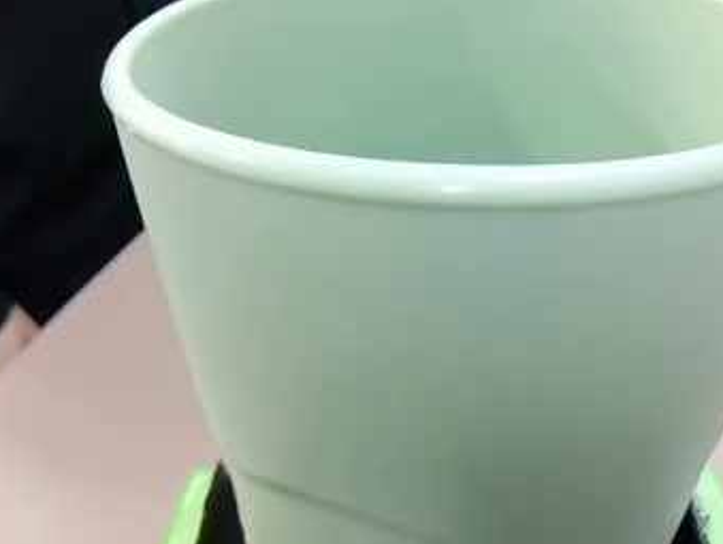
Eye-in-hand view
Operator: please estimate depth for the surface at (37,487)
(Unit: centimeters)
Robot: 23.1
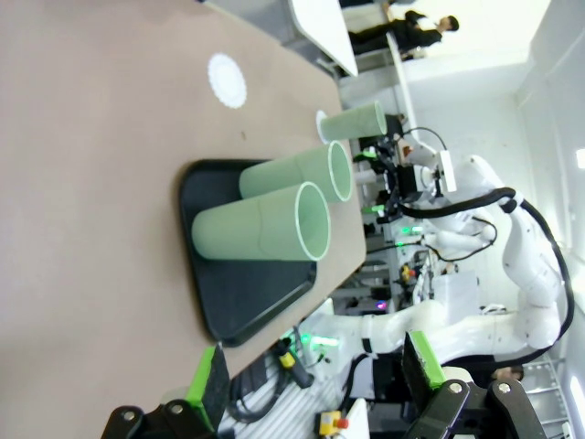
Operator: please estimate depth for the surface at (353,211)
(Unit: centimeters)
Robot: 98.1
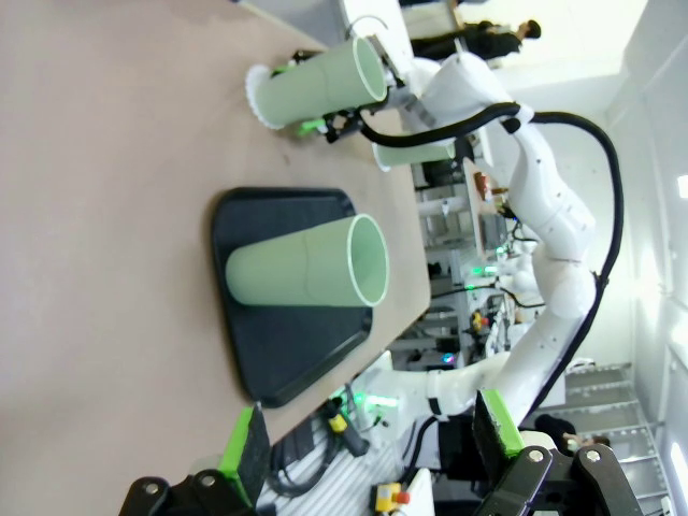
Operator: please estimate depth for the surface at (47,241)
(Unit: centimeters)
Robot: 24.1
